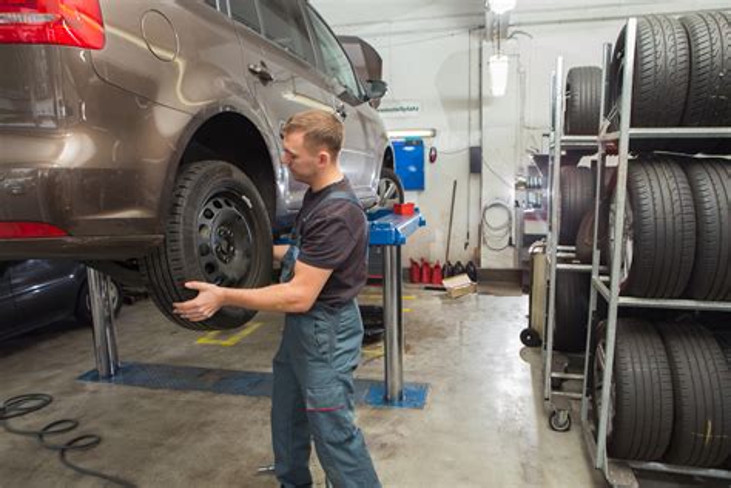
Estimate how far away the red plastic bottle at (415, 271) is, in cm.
662.9
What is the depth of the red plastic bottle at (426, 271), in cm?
657.0
